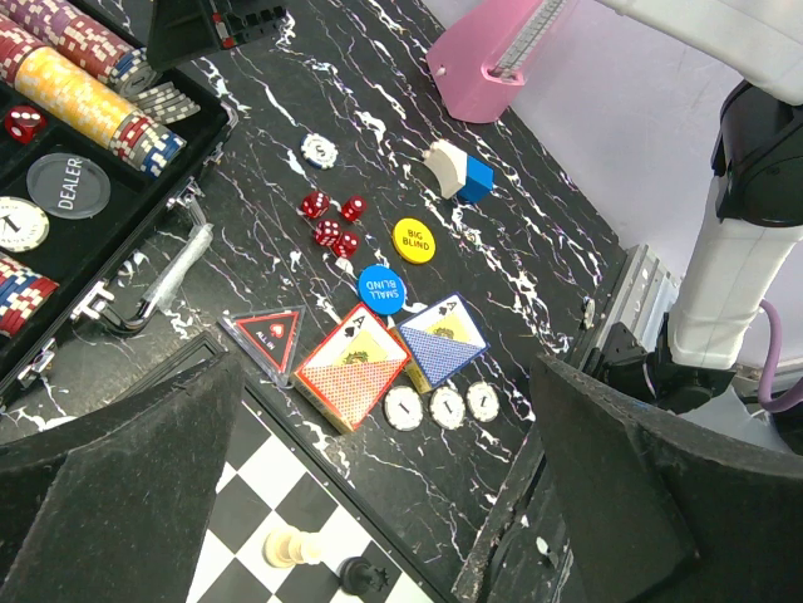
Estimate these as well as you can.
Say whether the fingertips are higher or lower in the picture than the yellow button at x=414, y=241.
lower

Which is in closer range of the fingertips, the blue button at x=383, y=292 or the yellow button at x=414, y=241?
closer: the blue button

